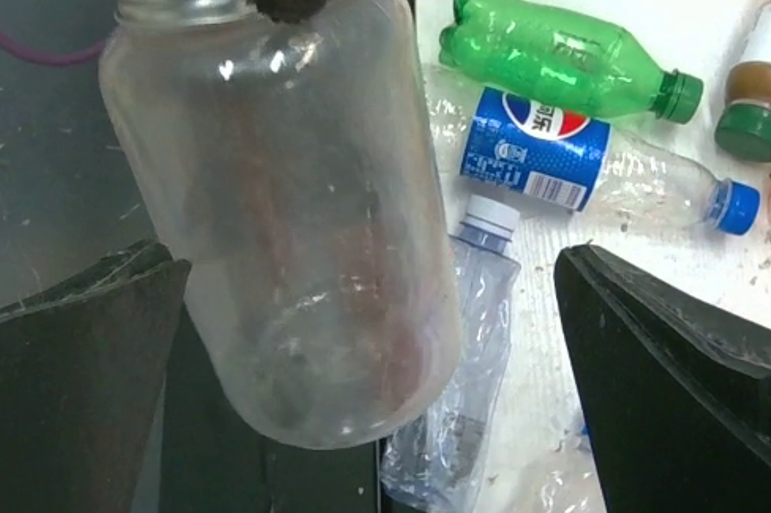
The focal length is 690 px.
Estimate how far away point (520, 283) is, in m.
0.428
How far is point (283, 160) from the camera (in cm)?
13.2
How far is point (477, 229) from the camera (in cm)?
40.9
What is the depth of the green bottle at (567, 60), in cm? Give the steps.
Physical span ≈ 15.5 cm
Edge pixels: (451, 23), (698, 102)
Span in the image = √((698 − 451)² + (102 − 23)²) = 259 px
Depth = focal length × physical span / span in the image = 690 × 15.5 / 259 = 41.3 cm
